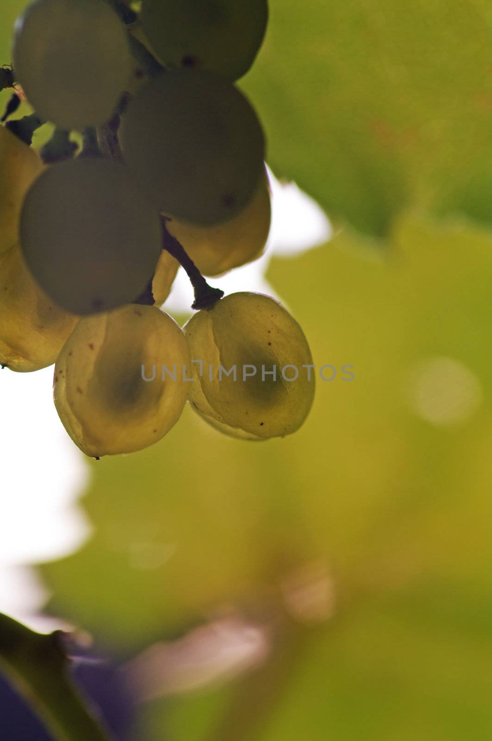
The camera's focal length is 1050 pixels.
How long is the grape stem @ [191, 271] in actual size, in mm?
Answer: Approx. 12 mm.
The green grape @ [90, 235] — how wide is it in reality, in mm?
Answer: Approx. 15 mm.
Would a ruler show the yellow grape @ [120, 381] as wider than 26 mm? Answer yes or no.
Answer: No.
Could you estimate how far the grape stem @ [191, 271] is from the camera, in mm?
Answer: Approx. 120 mm.
